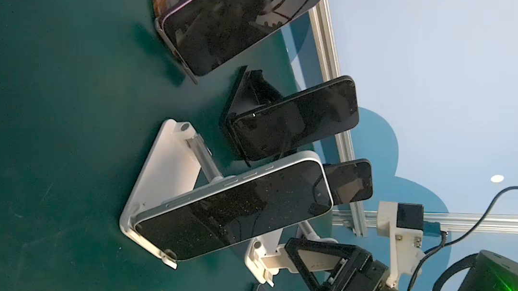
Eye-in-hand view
How big is the phone at pixel (264, 200) along its longest side? Round it.
14 cm

I'd like the distance from the camera to the phone at pixel (264, 200). Round it.
24 cm

